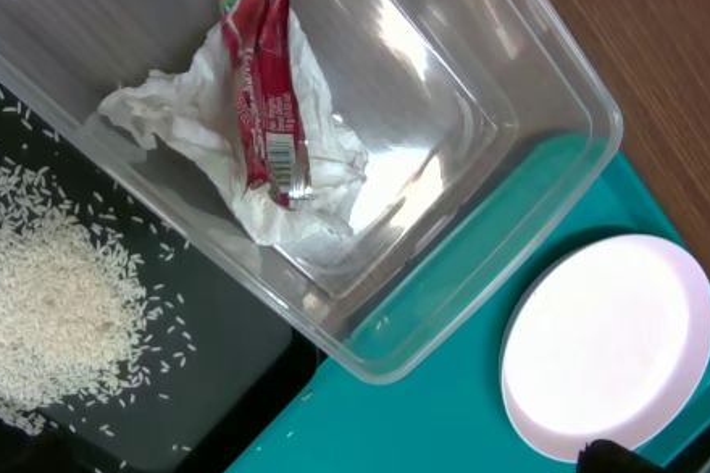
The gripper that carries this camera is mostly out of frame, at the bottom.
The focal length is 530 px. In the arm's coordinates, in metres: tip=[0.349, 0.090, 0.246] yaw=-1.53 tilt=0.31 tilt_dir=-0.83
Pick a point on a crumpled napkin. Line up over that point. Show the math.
Crumpled napkin: at (279, 223)
Where the gripper would land: (239, 234)
Offset right in the image: about 0.022 m
Offset up in the image: about 0.009 m
Image right, in the arm's axes = (cos(yaw), sin(yaw)) = (cos(-1.53), sin(-1.53)) = (0.041, -0.999)
Image up, in the arm's axes = (-sin(yaw), cos(yaw)) = (0.999, 0.041)
Move = offset right * image right + offset up * image up = 0.022 * (0.041, -0.999) + 0.009 * (0.999, 0.041) = (0.010, -0.022) m
New position = tip + move = (0.349, 0.090) + (0.010, -0.022) = (0.359, 0.068) m
Length of the move = sqrt(0.010^2 + (-0.022)^2) = 0.024 m
Lined up to begin with (within 0.02 m)? 0.024 >= 0.02, so no
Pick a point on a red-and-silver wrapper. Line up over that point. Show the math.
Red-and-silver wrapper: at (260, 79)
Where the gripper would land: (239, 234)
Offset right in the image: about 0.012 m
Offset up in the image: about 0.085 m
Image right, in the arm's axes = (cos(yaw), sin(yaw)) = (cos(-1.53), sin(-1.53)) = (0.041, -0.999)
Image up, in the arm's axes = (-sin(yaw), cos(yaw)) = (0.999, 0.041)
Move = offset right * image right + offset up * image up = 0.012 * (0.041, -0.999) + 0.085 * (0.999, 0.041) = (0.085, -0.009) m
New position = tip + move = (0.349, 0.090) + (0.085, -0.009) = (0.434, 0.081) m
Length of the move = sqrt(0.085^2 + (-0.009)^2) = 0.085 m
Lined up to begin with (within 0.02 m)? 0.085 >= 0.02, so no
